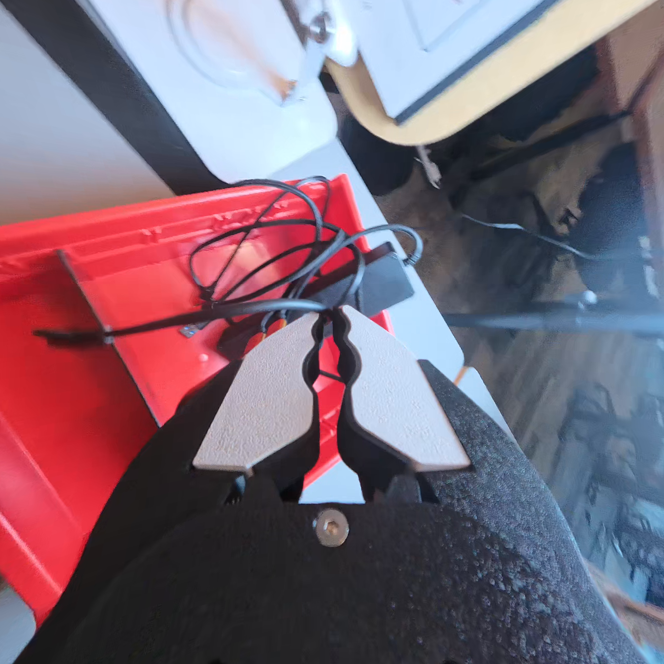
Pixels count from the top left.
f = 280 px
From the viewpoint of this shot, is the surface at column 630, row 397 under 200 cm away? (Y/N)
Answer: N
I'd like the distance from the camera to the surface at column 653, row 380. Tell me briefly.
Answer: Estimated at 394.1 cm.
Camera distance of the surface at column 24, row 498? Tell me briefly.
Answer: Around 18.5 cm.
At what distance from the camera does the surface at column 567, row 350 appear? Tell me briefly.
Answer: The surface at column 567, row 350 sits about 244.6 cm away.
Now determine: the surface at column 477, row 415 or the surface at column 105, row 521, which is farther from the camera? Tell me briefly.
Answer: The surface at column 477, row 415 is farther.
